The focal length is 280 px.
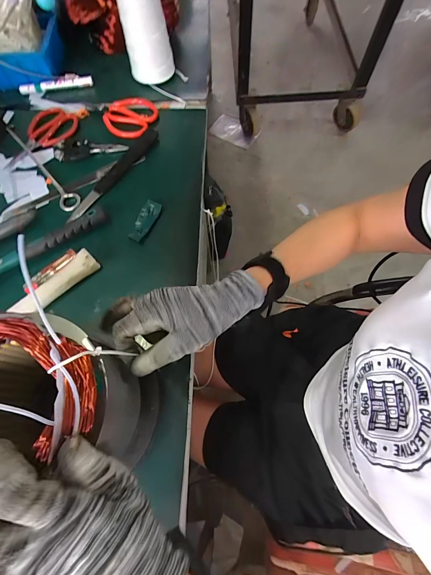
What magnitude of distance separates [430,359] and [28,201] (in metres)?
0.57

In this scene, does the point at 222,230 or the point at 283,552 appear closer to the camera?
the point at 283,552

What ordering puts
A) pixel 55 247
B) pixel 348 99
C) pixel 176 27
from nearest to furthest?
1. pixel 55 247
2. pixel 176 27
3. pixel 348 99

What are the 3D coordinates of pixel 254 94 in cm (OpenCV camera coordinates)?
(18.1, -90.4, 133.2)

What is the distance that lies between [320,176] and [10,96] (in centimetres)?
139.5

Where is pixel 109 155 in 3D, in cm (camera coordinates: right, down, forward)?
(-18.8, -23.5, 50.7)

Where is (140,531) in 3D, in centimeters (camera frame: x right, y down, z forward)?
(-5.1, 16.6, 19.4)

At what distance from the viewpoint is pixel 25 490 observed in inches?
6.20

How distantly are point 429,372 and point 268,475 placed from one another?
328 mm

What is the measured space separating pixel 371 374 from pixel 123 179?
1.527 feet

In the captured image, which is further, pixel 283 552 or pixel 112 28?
pixel 112 28

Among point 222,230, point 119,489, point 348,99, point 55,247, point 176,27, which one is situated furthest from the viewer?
point 348,99

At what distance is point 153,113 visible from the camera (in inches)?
20.61

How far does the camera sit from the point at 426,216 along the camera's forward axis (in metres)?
0.26

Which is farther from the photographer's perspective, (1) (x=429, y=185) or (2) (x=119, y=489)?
(1) (x=429, y=185)

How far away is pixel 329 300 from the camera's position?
613 millimetres

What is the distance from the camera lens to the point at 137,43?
1.635 feet

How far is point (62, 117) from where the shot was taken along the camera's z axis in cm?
53.9

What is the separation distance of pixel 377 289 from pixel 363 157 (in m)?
1.30

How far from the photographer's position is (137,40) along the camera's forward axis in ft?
1.63

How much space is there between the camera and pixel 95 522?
17.9 centimetres

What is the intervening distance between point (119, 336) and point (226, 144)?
1.47 meters

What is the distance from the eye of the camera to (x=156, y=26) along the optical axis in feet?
1.59
